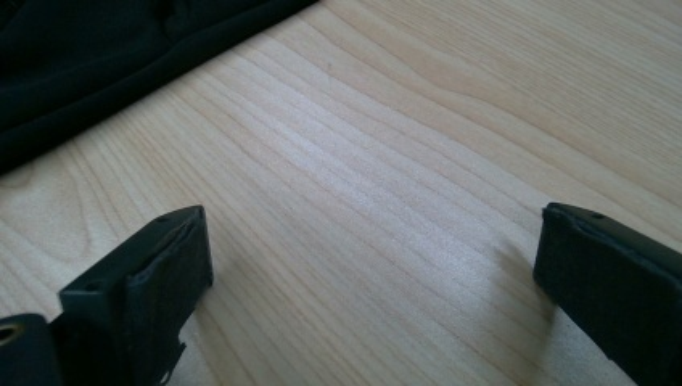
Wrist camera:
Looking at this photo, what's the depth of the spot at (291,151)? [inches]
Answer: 4.7 inches
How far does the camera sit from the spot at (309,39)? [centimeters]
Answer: 14.6 centimeters
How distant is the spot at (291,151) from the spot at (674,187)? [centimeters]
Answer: 12.9 centimeters
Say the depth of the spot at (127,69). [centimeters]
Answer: 12.8 centimeters
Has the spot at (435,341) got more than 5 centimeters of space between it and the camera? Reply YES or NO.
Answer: YES
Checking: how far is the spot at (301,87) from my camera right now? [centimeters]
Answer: 13.4 centimeters
